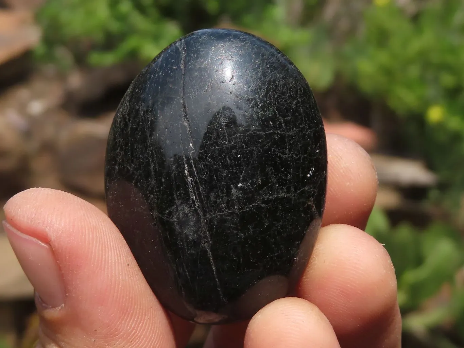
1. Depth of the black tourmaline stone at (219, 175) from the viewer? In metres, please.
0.119 metres
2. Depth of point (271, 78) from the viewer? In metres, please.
0.123 metres
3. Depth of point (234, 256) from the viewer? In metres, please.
0.120 metres
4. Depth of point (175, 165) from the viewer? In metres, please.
0.119 metres
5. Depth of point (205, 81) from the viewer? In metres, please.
0.120 metres
